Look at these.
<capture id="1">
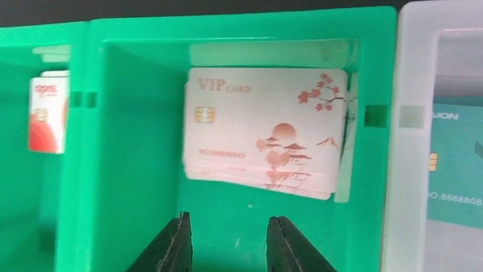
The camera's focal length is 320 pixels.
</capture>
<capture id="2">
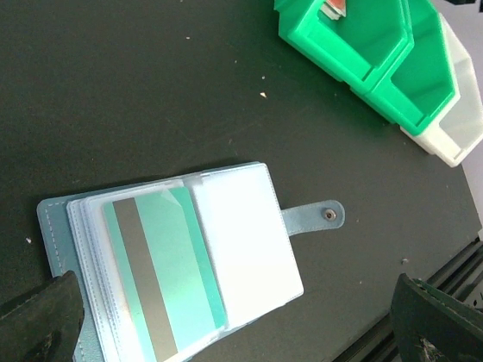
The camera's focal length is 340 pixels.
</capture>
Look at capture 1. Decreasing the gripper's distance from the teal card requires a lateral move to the right.
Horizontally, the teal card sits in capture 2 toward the left.
